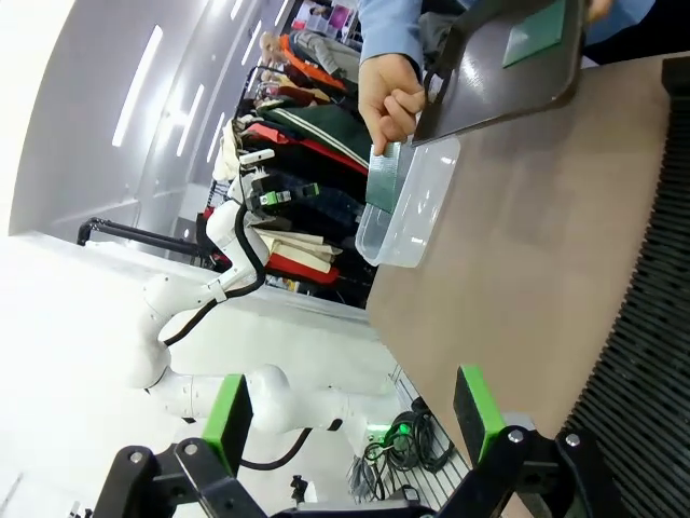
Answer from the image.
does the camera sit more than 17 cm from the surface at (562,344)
yep
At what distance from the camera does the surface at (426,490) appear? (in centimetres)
Around 75.5 cm.
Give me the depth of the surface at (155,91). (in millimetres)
It's 3295 mm away.
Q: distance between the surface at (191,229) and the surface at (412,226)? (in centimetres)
Somewhere around 627.2 cm.
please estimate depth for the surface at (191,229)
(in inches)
Roughly 250.1 in.
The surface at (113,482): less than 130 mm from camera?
yep
